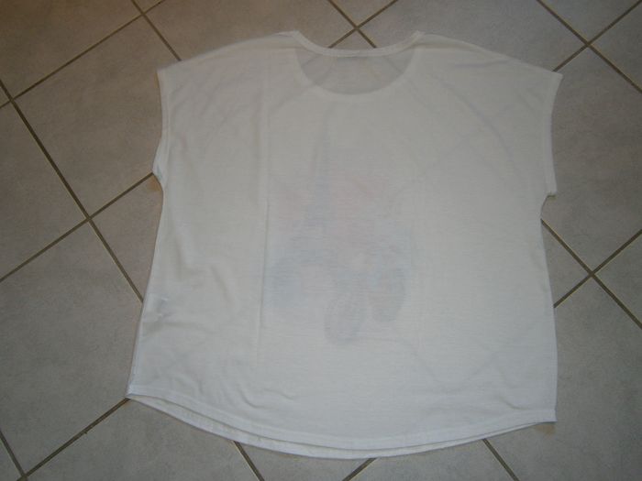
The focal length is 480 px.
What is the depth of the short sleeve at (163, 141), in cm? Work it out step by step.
Opposite edges: (166, 66), (162, 188)
Actual size ≈ 22.6 cm
Apparent size = √((166 - 162)² + (188 - 66)²) = 122 px
Depth = focal length · actual size / apparent size = 480 · 22.6 / 122 = 88.9 cm
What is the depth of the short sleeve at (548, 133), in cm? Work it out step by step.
Opposite edges: (554, 72), (548, 196)
Actual size ≈ 21.8 cm
Apparent size = √((554 - 548)² + (196 - 72)²) = 124 px
Depth = focal length · actual size / apparent size = 480 · 21.8 / 124 = 84.4 cm
